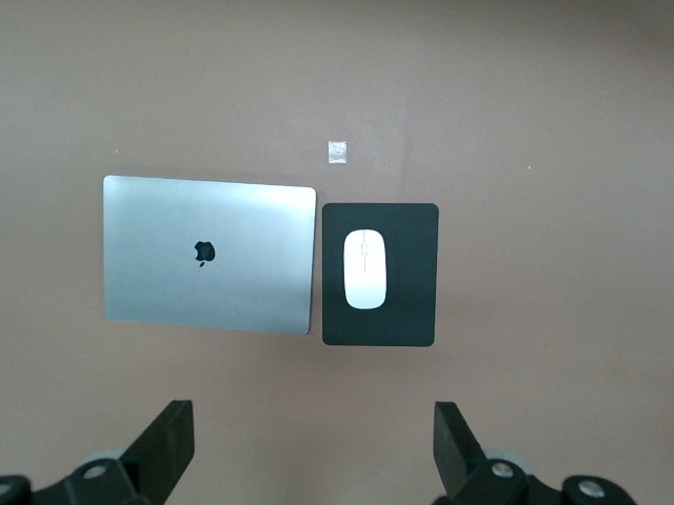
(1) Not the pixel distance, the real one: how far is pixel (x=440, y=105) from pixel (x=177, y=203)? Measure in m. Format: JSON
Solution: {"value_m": 0.389}
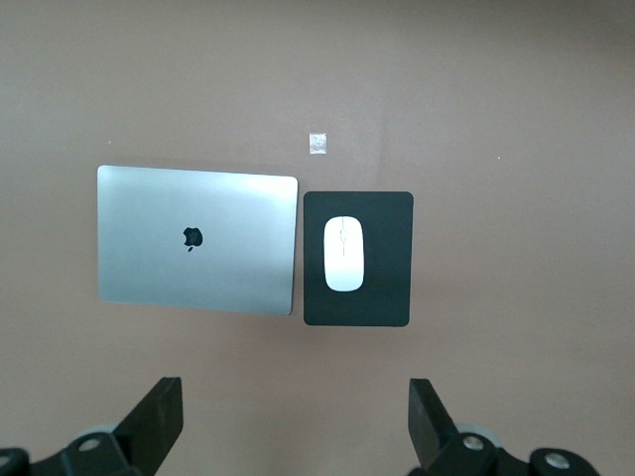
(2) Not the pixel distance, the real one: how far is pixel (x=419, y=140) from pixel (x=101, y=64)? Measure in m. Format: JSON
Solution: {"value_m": 0.480}
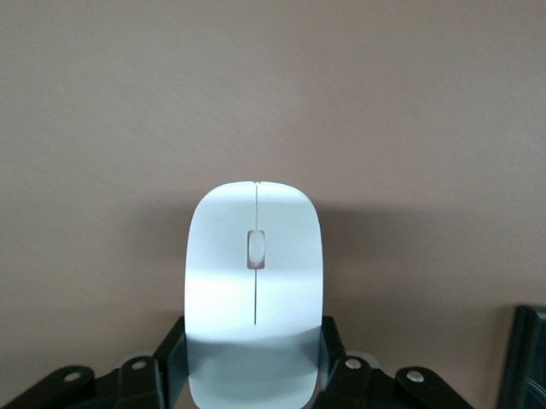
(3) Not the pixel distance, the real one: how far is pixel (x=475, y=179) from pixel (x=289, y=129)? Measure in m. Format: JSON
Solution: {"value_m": 0.115}
